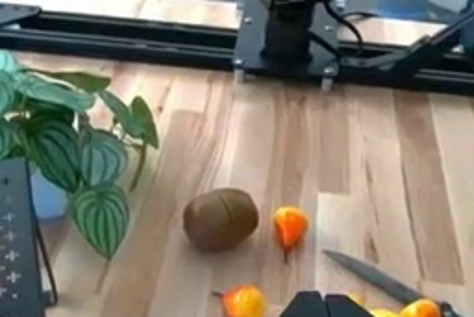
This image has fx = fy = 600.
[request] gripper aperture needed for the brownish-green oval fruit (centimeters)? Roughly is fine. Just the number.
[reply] 6
